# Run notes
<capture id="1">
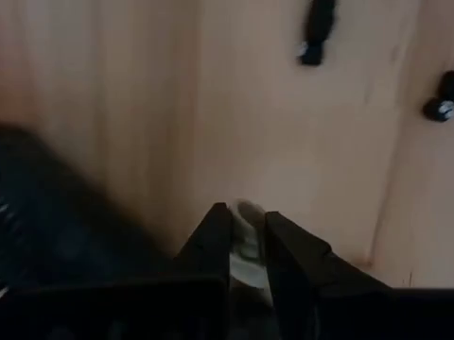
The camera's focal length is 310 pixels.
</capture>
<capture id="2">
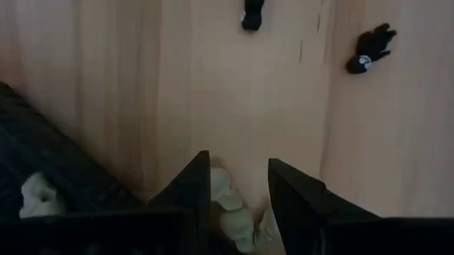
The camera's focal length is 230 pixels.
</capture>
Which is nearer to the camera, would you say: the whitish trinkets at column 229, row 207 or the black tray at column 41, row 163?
the black tray
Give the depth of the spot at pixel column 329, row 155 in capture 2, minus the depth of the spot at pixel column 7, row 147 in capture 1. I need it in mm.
23 mm
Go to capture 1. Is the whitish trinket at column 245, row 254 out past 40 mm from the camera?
yes
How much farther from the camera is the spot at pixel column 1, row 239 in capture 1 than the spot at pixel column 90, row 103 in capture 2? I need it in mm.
34 mm
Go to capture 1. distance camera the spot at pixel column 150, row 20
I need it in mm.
approx. 153 mm
